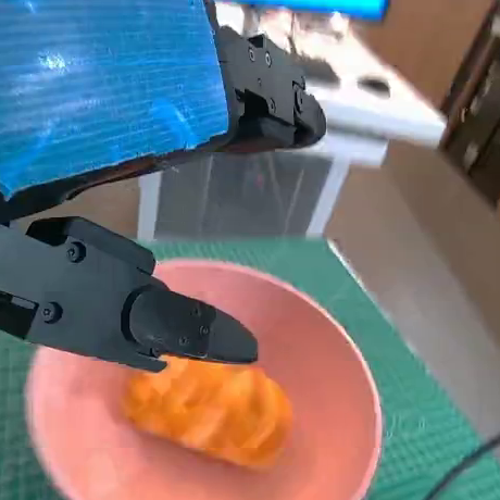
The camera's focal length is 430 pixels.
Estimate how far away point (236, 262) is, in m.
0.49
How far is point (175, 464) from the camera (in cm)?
25.3
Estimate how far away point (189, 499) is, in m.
0.23
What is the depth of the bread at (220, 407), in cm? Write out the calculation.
True span ≈ 10.5 cm
Endpoints: (131, 377), (290, 431)
Span in the image = √((290 − 131)² + (431 − 377)²) = 168 px
Distance from the camera = focal length × true span / span in the image = 430 × 10.5 / 168 = 26.9 cm
